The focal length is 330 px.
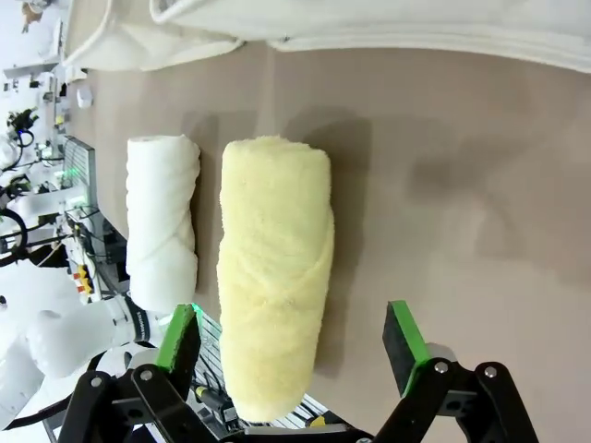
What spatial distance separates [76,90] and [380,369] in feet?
6.799

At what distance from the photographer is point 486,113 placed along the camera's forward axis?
0.161 metres

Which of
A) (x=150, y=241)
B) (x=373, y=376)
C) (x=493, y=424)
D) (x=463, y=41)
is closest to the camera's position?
(x=493, y=424)

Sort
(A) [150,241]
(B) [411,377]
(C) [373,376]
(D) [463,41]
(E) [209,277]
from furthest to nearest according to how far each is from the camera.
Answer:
(E) [209,277] > (A) [150,241] > (C) [373,376] > (D) [463,41] > (B) [411,377]

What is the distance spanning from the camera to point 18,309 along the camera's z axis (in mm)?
2602

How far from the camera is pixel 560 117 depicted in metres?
0.131

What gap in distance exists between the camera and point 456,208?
185mm

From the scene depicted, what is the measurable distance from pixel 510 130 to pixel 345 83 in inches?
4.66

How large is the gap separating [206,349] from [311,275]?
61.4 cm

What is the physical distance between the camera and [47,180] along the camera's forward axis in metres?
1.891

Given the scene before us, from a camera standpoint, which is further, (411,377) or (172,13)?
(172,13)

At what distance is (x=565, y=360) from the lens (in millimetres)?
142

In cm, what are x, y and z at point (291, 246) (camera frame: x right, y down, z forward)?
(-0.3, 1.2, 21.4)

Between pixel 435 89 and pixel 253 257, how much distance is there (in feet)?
0.514

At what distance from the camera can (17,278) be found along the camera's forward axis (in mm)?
2730

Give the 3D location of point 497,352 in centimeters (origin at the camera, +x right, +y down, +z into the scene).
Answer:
(12.8, 7.9, 17.6)

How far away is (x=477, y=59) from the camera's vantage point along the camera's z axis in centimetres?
15.6

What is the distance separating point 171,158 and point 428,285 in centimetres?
26.4

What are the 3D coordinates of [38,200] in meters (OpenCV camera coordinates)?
(-1.252, -0.134, 1.285)

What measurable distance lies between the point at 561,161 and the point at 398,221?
11.3cm

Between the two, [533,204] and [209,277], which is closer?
[533,204]

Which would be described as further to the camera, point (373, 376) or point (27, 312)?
point (27, 312)

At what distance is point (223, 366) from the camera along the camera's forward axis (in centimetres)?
25.6
